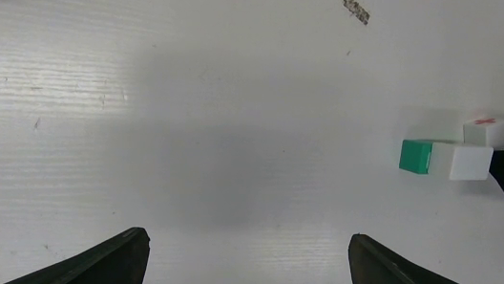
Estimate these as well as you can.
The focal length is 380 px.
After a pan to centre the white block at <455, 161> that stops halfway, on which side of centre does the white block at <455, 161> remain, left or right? Right.
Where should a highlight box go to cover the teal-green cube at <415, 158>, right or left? Right.
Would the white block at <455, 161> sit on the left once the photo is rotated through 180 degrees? Yes.
